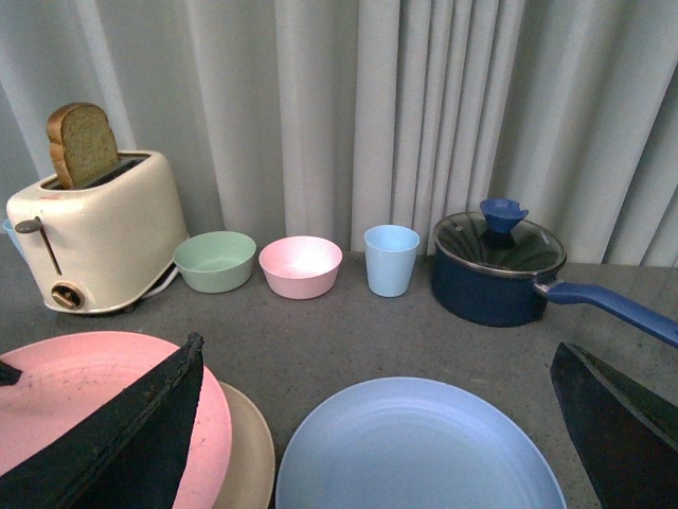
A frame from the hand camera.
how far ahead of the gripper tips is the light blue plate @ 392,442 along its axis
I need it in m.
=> 0.173
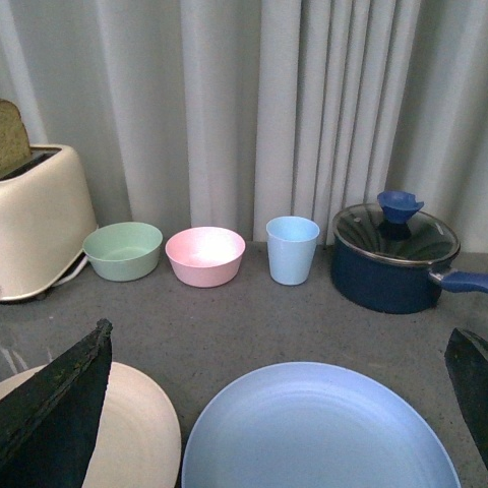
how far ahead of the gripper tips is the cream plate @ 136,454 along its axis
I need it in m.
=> 0.141
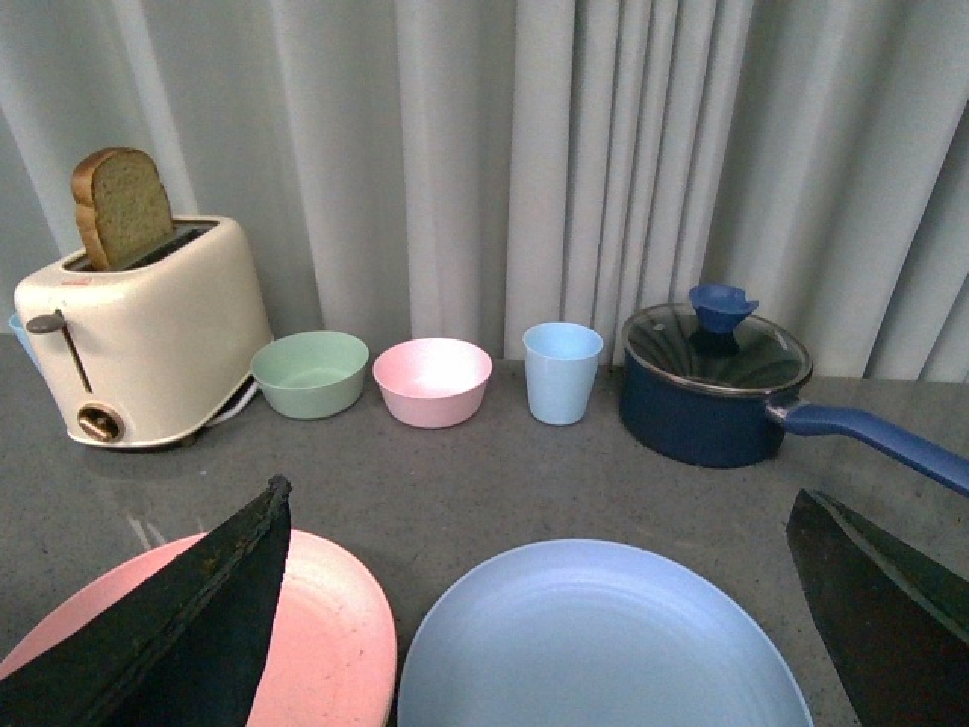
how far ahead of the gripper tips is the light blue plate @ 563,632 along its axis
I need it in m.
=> 0.175
